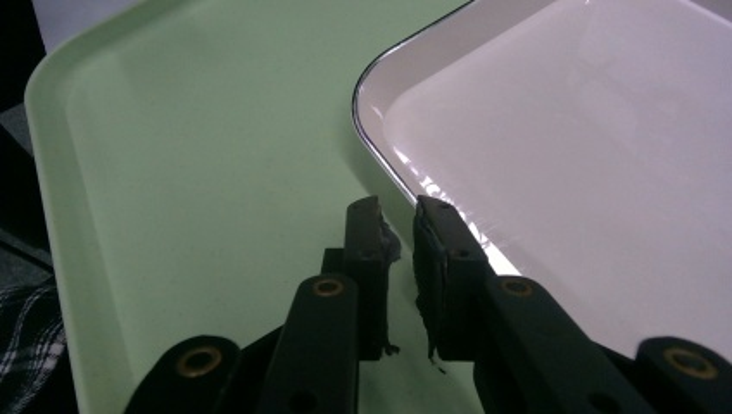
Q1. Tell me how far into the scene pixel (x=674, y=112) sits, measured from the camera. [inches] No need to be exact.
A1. about 5 inches

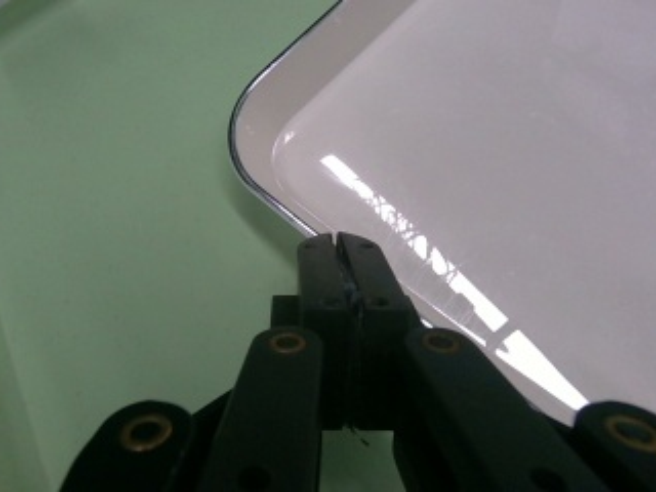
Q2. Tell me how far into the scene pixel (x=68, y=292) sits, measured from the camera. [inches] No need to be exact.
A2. about 6 inches

